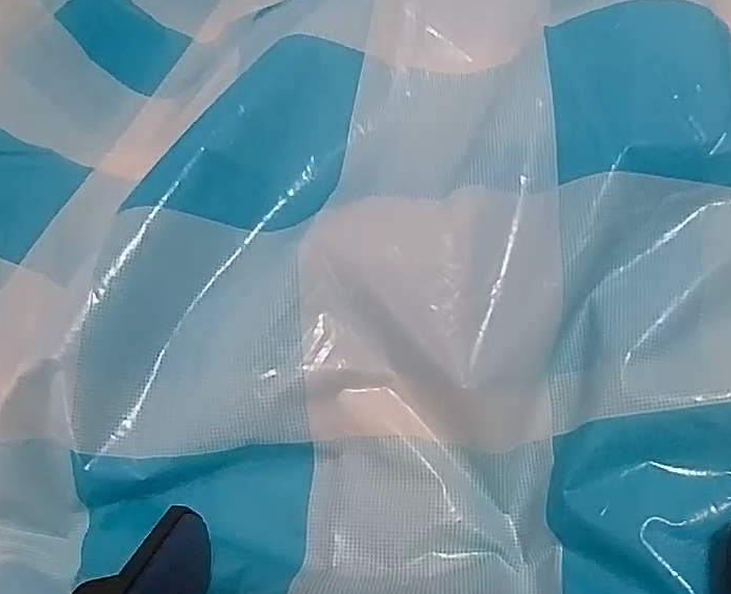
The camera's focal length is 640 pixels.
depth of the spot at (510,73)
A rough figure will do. 15 centimetres or so.
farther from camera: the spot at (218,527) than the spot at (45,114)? nope
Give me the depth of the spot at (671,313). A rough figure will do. 12 centimetres, roughly.
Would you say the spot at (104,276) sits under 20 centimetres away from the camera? yep
